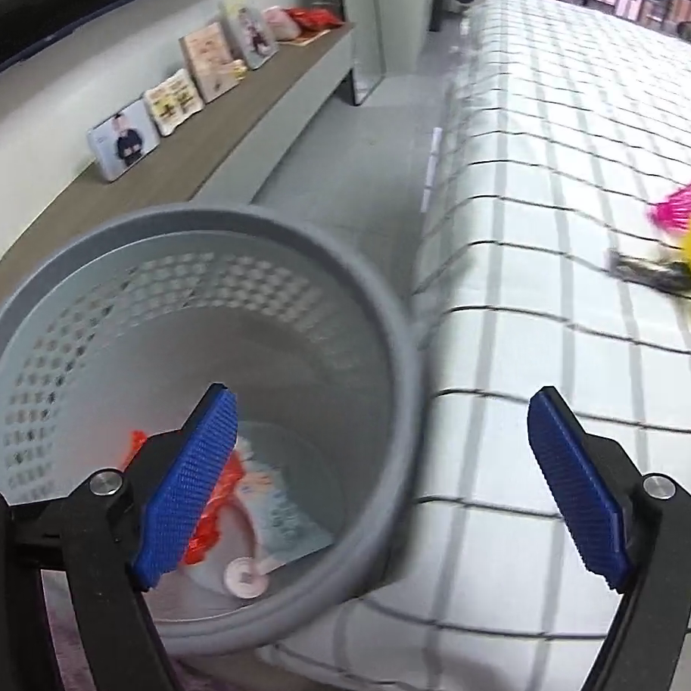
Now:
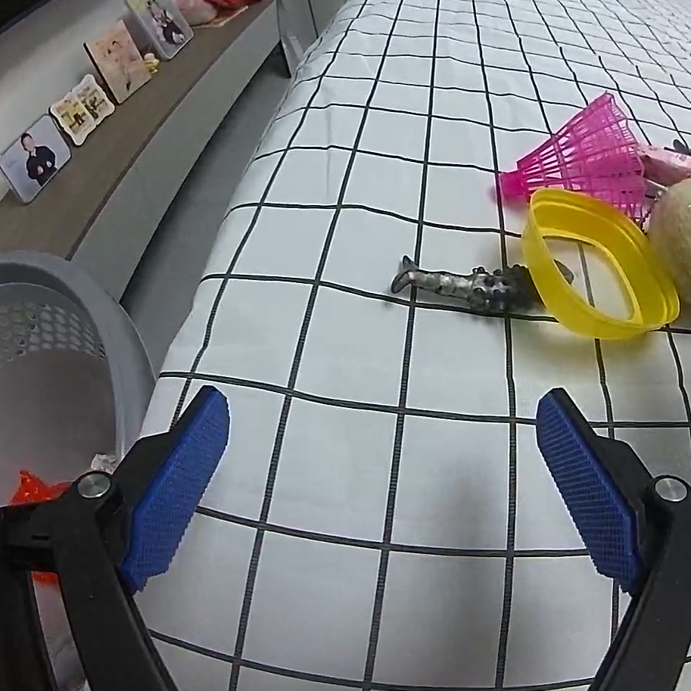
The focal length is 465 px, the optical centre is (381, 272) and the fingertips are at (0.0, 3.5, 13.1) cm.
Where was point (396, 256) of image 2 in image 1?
[602, 247]
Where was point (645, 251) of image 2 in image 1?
out of view
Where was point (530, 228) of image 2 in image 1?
out of view
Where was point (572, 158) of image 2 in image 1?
out of view
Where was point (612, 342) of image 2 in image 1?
out of view
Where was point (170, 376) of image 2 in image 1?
[472, 309]
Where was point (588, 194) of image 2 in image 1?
out of view
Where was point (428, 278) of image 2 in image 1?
[635, 263]
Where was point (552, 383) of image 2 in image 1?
out of view
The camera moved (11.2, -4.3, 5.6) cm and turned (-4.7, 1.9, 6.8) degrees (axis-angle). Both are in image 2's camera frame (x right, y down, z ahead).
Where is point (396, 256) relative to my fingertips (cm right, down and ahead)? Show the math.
Match in image 1: (602, 247)
Lens distortion: too large to triangulate
Estimated depth ~ 19.5 cm
Right of the camera = (x - centre x) * depth / focal length = (396 - 381) * 19.5 / 465 = 0.6 cm
Down from the camera = (y - centre y) * depth / focal length = (256 - 272) * 19.5 / 465 = -0.7 cm
From the fingertips = (right, down, depth) - fingertips = (0.6, -0.7, 19.5) - (0.0, 3.5, 13.1) = (0.6, -4.2, 6.4) cm
Between the fingers? no
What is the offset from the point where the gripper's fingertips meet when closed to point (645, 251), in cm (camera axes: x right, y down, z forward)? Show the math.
Match in image 1: out of view, so can't triangulate
Estimated depth ~ 18.2 cm
Right of the camera ~ 11.7 cm
Down from the camera ~ -0.9 cm
From the fingertips = (right, down, depth) - fingertips = (11.7, -0.9, 18.2) - (0.0, 3.5, 13.1) = (11.7, -4.4, 5.1) cm
Between the fingers? no
